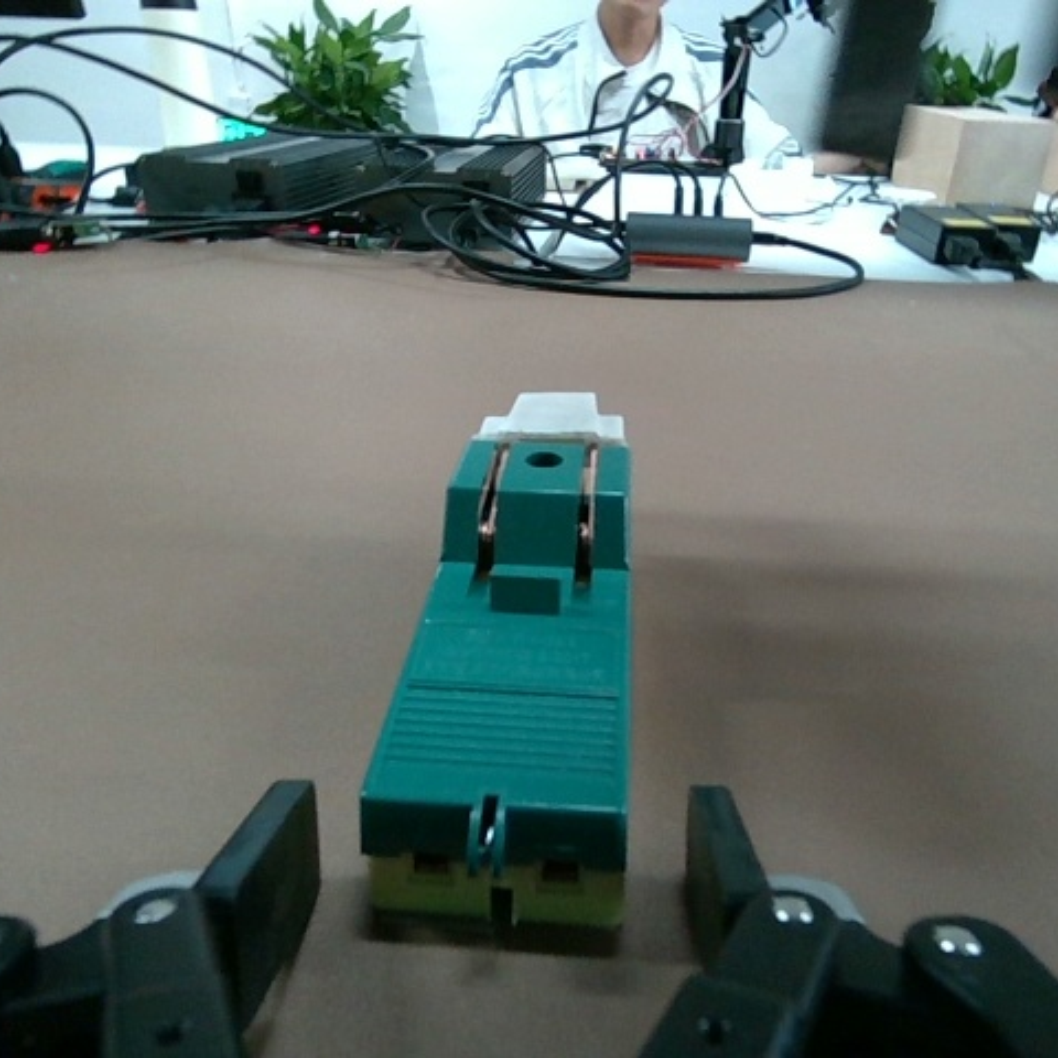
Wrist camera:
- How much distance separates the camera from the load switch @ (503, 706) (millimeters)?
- Looks like 153 mm.
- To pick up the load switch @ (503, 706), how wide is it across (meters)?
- Looks like 0.043 m.
